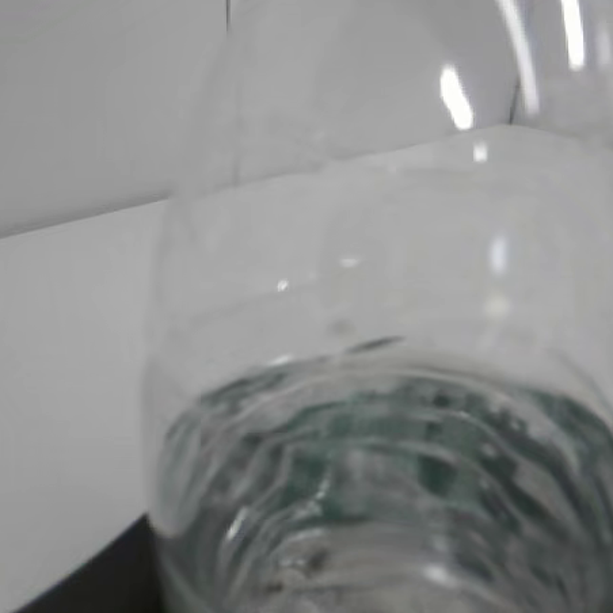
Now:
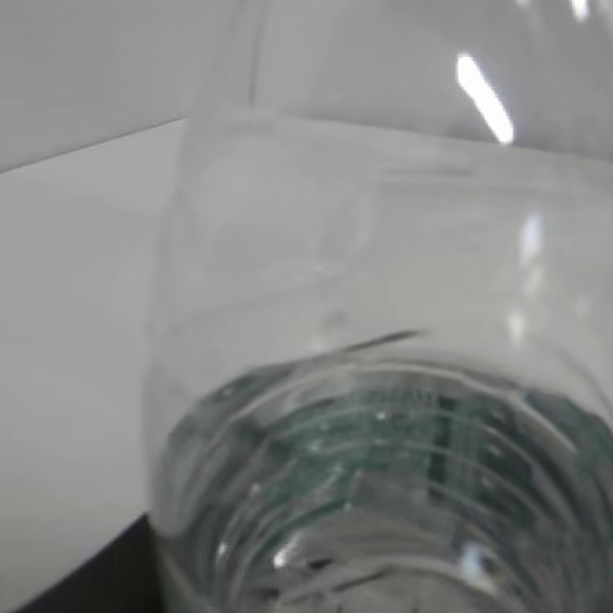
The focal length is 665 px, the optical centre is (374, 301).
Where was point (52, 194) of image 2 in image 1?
[353, 191]
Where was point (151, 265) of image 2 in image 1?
[445, 268]
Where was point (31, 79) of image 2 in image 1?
[348, 86]
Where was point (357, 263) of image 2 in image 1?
out of view
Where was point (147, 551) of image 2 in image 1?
on the gripper
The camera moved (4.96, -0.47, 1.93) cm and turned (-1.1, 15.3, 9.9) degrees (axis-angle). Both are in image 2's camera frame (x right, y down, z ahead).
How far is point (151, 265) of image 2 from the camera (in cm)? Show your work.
In image 1: (445, 268)
Lens distortion: small
With the camera's turn undone = (445, 268) rotated by (1.1, -15.3, -9.9) degrees = (259, 258)
Shift in x = 259 - 151 = 108 px
Pixels from centre = 259 - 374 = -115 px
Depth = (focal length × move right - pixels from centre × move ahead) / shift = (665 × 4.96 - (-115) × 1.93) / 108 = (3298.4 - (-221.95)) / 108 = 3520.35 / 108 = 32.6 cm
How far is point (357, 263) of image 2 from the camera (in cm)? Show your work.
In image 1: out of view, so can't triangulate
Estimated depth ≈ 34.3 cm
